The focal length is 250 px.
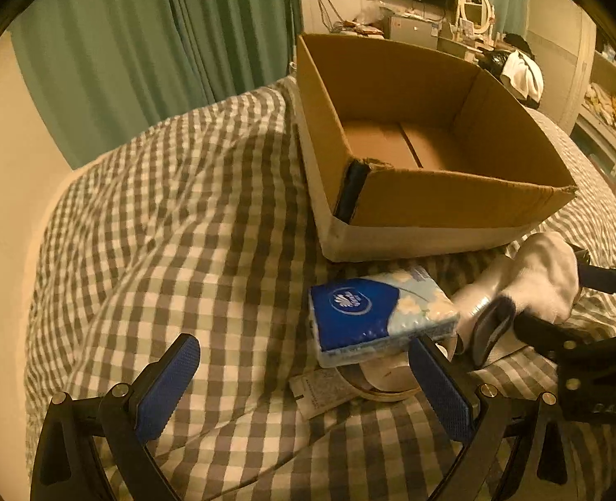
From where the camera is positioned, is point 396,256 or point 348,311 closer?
point 348,311

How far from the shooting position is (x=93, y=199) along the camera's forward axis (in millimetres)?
257

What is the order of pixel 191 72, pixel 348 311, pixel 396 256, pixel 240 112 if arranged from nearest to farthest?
1. pixel 348 311
2. pixel 396 256
3. pixel 240 112
4. pixel 191 72

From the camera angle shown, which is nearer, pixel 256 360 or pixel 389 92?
pixel 256 360

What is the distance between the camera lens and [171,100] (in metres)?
1.19

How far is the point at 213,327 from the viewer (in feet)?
0.46

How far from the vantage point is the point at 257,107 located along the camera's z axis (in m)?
0.31

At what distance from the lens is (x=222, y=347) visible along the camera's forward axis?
0.14 metres

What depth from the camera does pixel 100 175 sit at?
0.30 m

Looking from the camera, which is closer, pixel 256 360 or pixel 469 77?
pixel 256 360

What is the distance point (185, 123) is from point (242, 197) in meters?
0.23

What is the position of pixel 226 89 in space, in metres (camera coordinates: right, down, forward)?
(-0.668, -1.363, 1.745)

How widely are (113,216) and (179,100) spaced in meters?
1.55

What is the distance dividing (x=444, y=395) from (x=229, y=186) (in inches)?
8.31

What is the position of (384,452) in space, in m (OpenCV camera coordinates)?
(0.040, 0.102, 0.095)

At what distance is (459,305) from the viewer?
6.09 inches

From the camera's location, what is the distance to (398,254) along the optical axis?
165 millimetres

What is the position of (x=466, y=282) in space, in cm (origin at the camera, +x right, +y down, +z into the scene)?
(14.0, 2.6, 19.2)

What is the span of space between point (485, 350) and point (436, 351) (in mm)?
88

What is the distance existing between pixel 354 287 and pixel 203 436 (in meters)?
0.12

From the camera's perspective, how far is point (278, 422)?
4.99 inches

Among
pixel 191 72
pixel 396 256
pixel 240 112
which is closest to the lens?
pixel 396 256

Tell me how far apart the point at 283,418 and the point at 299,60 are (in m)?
0.27
